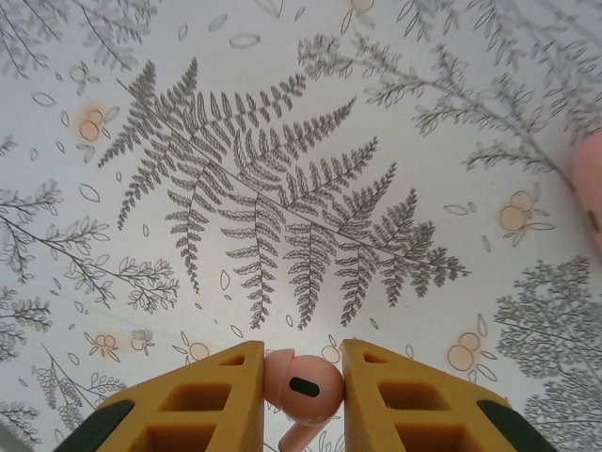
Find the distance between the spot at pixel <39, 205> and the held earbud at <299, 384>. In millimeters, please. A rough figure will do. Answer in JSON.

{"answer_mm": 146}

Of the spot at pixel <92, 72> and the held earbud at <299, 384>, which lies nearer to the camera? Answer in JSON.

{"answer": "held earbud at <299, 384>"}

Please report the distance between the lens and the spot at pixel <548, 239>. In millimeters, please. A rough figure will do. Answer in JSON.

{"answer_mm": 145}

Between the spot at pixel <39, 205> and the spot at pixel <327, 390>, which is nearer the lens? Answer in JSON.

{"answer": "spot at pixel <327, 390>"}

Estimate the camera's range to the spot at pixel <431, 376>. In millimeters, please. A rough figure will do. Answer in JSON.

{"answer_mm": 72}

what depth is the spot at pixel <143, 115> at
In millimeters, please. A rough figure will do. Answer in JSON.

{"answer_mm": 156}

Range to the spot at pixel <126, 166> in millimeters? A rough figure will do. Answer in JSON.

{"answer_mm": 158}

